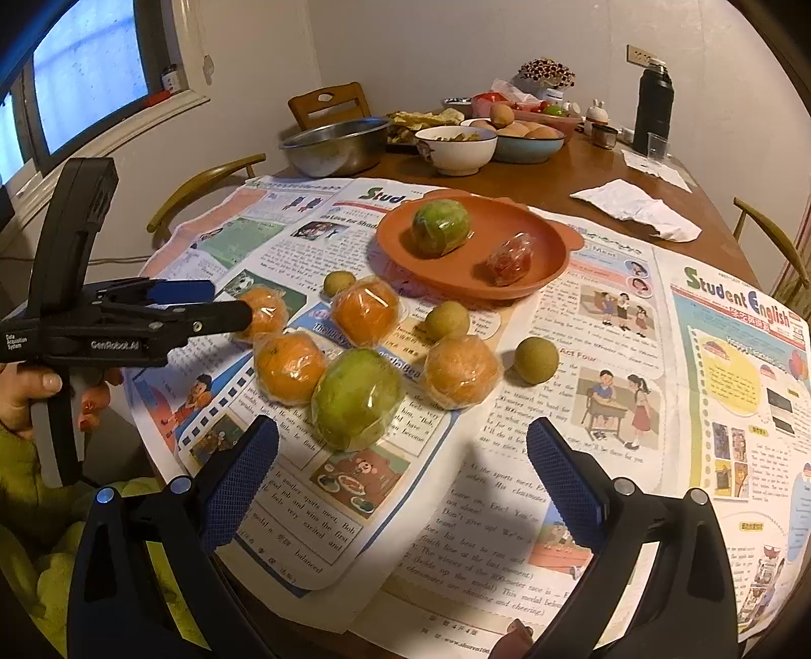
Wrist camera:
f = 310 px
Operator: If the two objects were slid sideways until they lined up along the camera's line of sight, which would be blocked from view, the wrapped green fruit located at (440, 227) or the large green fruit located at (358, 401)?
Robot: the wrapped green fruit
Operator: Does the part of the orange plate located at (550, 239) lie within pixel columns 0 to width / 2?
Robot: no
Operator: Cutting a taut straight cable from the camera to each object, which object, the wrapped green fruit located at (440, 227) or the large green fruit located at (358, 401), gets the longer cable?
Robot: the wrapped green fruit
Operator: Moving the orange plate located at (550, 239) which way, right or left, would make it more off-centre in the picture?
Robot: right
